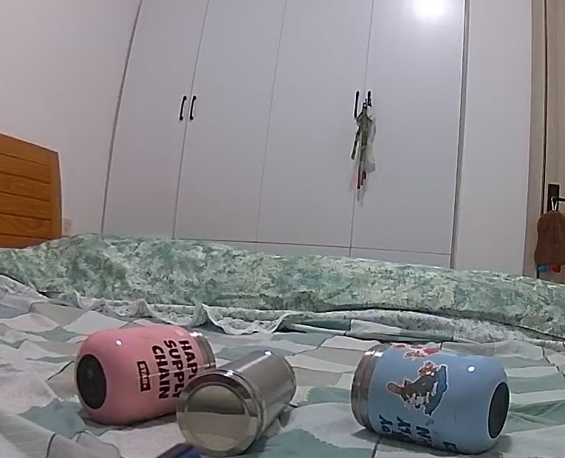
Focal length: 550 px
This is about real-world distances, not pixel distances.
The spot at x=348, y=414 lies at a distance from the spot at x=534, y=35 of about 2.3 m.
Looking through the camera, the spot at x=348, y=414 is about 0.5 m away.
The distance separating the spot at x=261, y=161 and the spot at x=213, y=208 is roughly 0.3 m.
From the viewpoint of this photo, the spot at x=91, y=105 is 2.6 m away.
